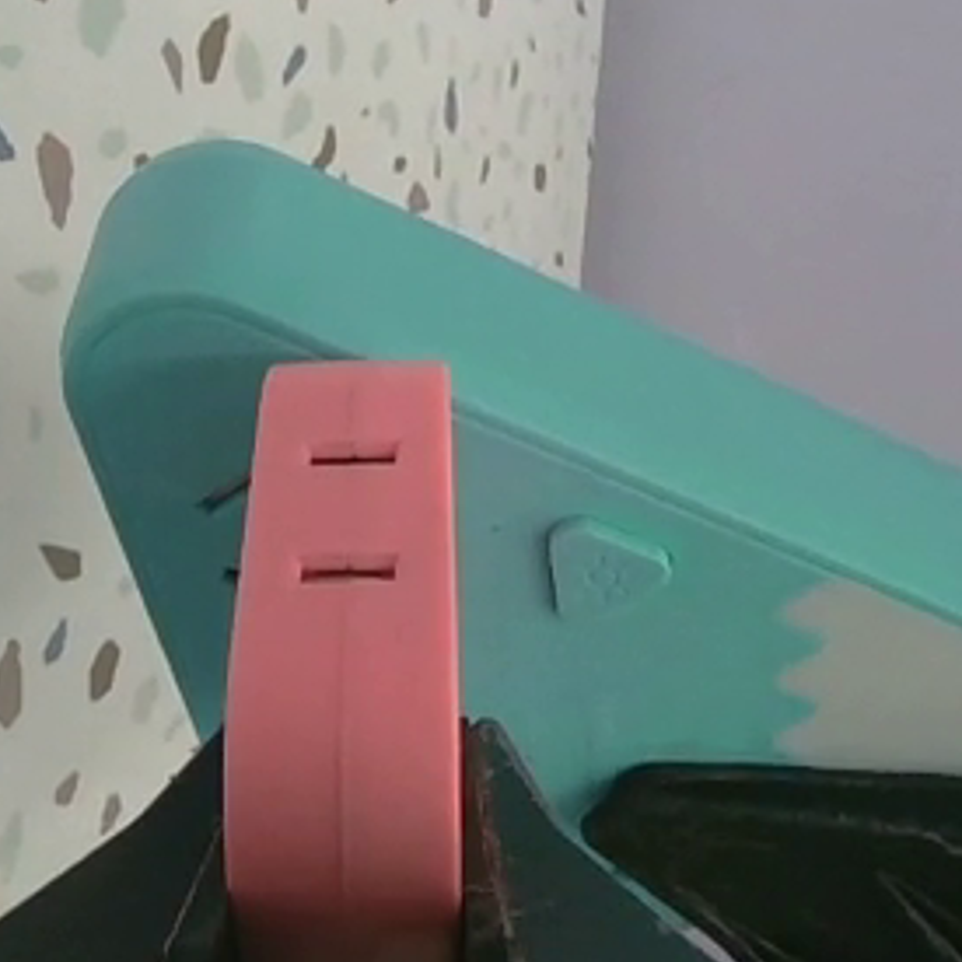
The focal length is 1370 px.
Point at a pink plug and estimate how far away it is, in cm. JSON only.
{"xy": [341, 711], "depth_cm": 10.3}
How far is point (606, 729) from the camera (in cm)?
17.1
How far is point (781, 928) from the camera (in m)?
0.185
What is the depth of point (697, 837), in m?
0.175
